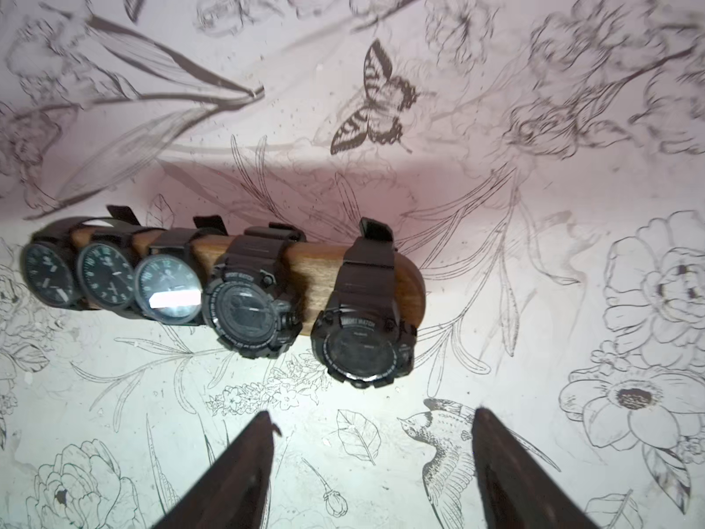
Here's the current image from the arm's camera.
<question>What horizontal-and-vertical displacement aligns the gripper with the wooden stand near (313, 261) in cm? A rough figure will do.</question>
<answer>3 to the left, 1 up</answer>
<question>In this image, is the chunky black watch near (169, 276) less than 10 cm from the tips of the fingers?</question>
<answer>no</answer>
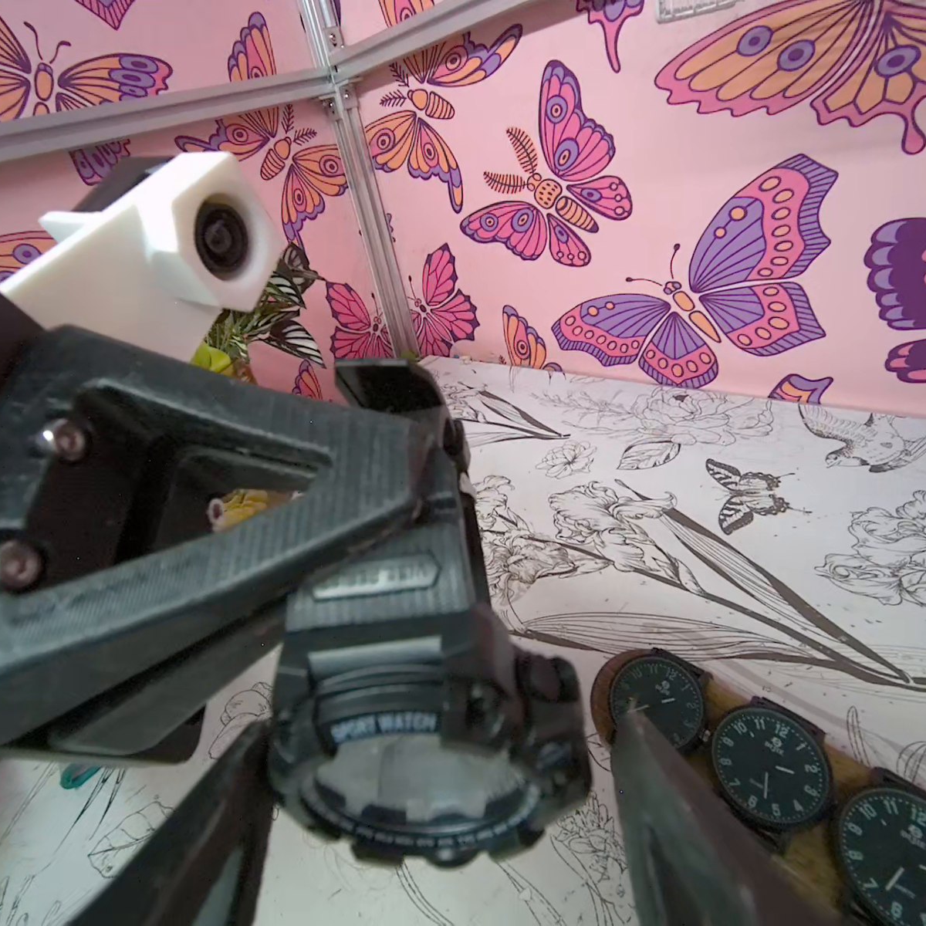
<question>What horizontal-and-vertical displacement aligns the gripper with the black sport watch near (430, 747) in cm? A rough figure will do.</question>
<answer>0 to the left, 2 up</answer>
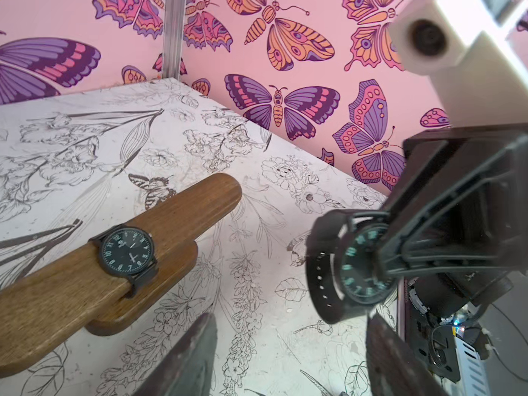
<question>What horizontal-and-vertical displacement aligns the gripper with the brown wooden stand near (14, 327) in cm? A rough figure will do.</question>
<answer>18 to the left, 6 down</answer>
